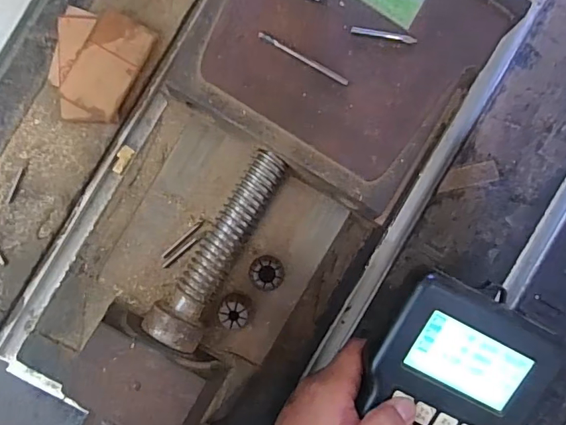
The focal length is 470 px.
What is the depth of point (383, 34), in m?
0.24
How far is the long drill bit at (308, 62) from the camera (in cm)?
23.5
